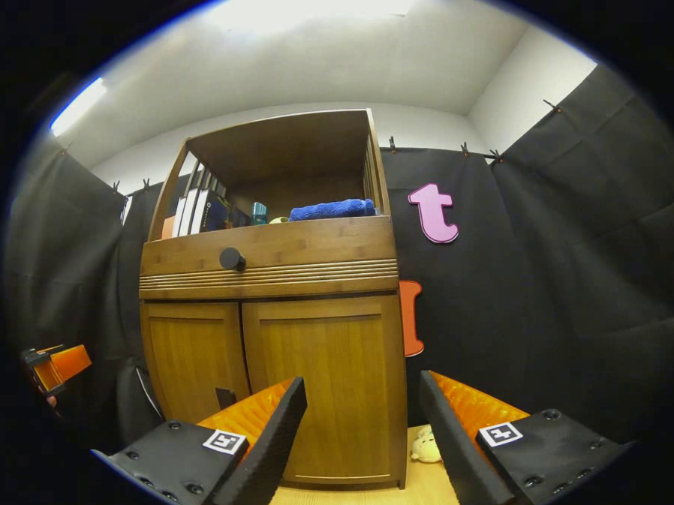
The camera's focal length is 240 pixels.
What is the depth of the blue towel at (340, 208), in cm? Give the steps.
Real size ≈ 17.8 cm
Edge pixels: (290, 212), (374, 206)
Size in pixels = √((374 − 290)² + (212 − 206)²) = 84 px
Depth = focal length × real size ÷ size in pixels = 240 × 17.8 ÷ 84 = 50.9 cm
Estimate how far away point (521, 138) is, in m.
0.819
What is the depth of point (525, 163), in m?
0.840
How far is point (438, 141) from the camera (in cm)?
173.0
